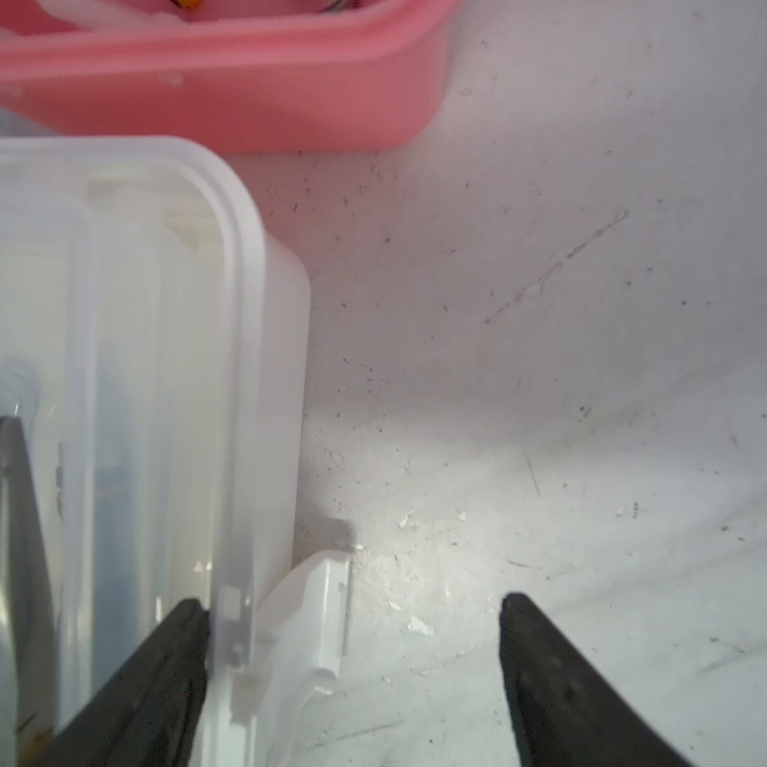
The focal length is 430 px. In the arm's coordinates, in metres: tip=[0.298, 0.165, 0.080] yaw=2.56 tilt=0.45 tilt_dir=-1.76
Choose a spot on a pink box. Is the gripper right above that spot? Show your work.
Pink box: pixel (326, 81)
Where the gripper would land: (387, 513)
Offset right in the image ≈ -0.009 m
Offset up in the image ≈ 0.115 m
Image right, in the arm's axes = (cos(yaw), sin(yaw)) = (cos(2.56), sin(2.56)) = (-0.836, 0.549)
Image up, in the arm's axes = (-sin(yaw), cos(yaw)) = (-0.549, -0.836)
Move = offset right × image right + offset up × image up = -0.009 × (-0.836, 0.549) + 0.115 × (-0.549, -0.836) = (-0.056, -0.101) m
Goal = tip + move = (0.298, 0.165) + (-0.056, -0.101) = (0.242, 0.064) m
Distance to move = √((-0.056)² + (-0.101)²) = 0.115 m
Lined up (within 0.02 m)? 0.115 ≥ 0.02, so no
